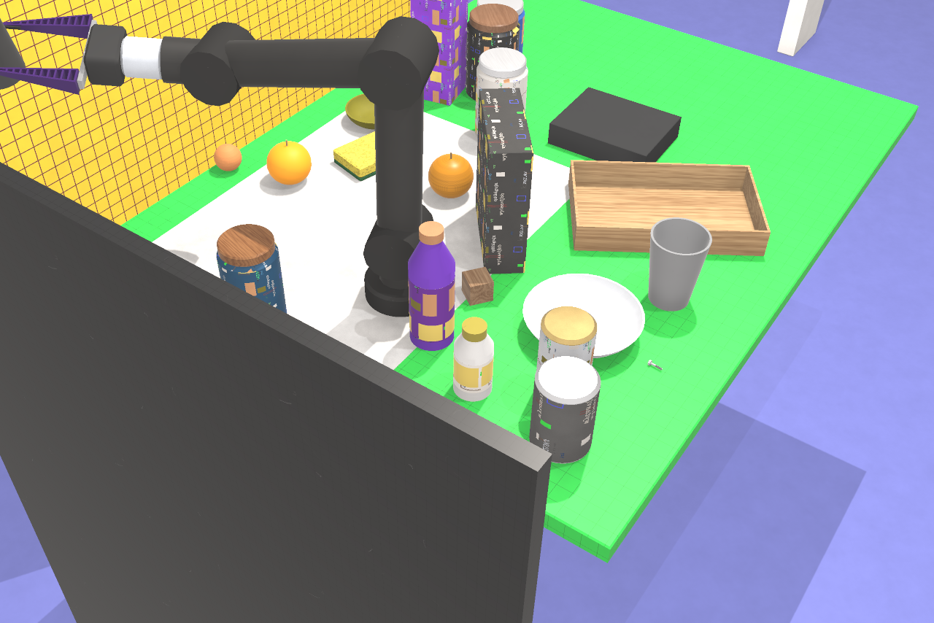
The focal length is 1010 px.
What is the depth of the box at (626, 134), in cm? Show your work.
Physical size ≈ 18.3 cm
Endpoints: (560, 113), (667, 147)
Size in the image = √((667 - 560)² + (147 - 113)²) = 112 px
Distance from the camera = focal length × physical size / size in the image = 1010 × 18.3 / 112 = 165.0 cm
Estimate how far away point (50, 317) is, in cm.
108.7
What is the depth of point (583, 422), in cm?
113.5
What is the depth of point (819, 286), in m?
2.819
